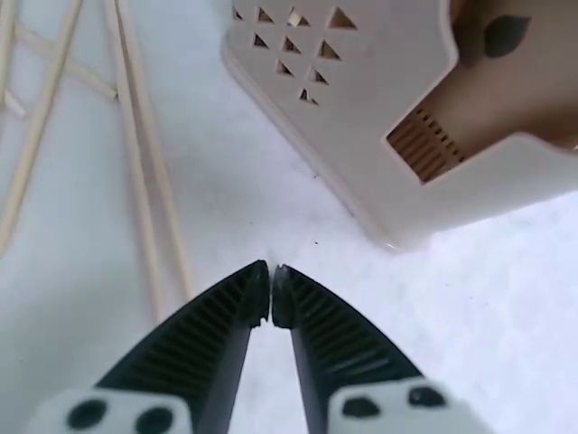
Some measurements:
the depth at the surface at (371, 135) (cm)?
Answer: 15.0 cm.
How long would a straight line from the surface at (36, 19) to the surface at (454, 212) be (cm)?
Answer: 20.4 cm.
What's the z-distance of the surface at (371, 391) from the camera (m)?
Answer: 0.078 m.
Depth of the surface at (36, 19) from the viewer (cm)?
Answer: 18.8 cm.
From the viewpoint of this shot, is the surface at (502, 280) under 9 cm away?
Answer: No.
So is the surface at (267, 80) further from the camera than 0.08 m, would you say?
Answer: Yes.
